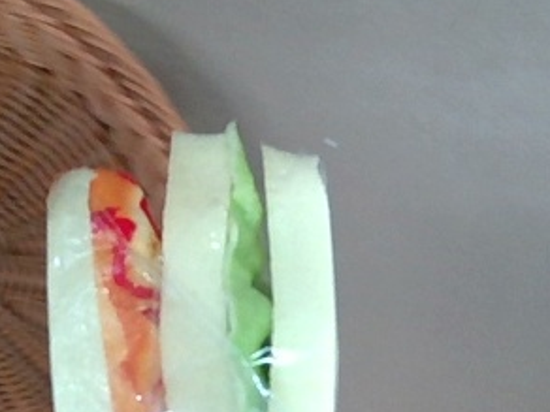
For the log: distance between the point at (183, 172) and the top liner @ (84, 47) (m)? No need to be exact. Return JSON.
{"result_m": null}
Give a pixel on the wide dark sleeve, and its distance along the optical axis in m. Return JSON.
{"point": null, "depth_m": null}
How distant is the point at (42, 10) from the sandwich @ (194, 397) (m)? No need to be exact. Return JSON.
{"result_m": 0.22}
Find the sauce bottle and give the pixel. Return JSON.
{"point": null}
